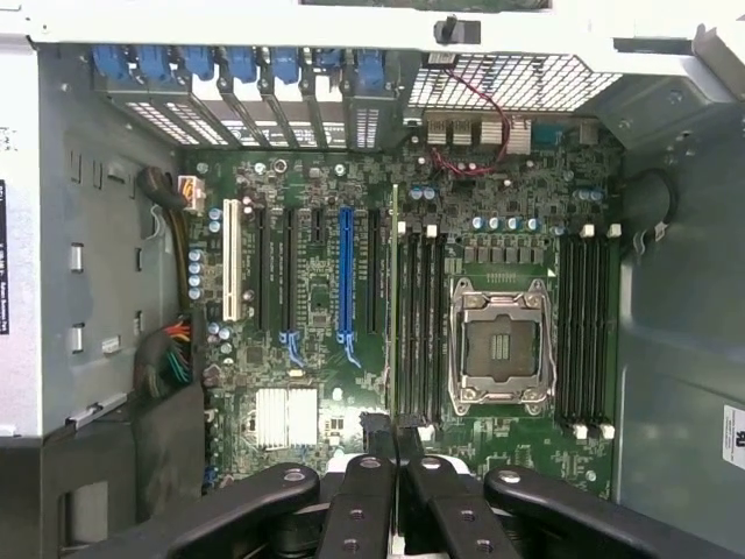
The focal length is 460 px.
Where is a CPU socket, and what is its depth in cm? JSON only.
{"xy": [501, 352], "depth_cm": 34.2}
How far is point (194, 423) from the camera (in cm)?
30.0
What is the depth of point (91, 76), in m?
0.222
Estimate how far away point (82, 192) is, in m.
0.219
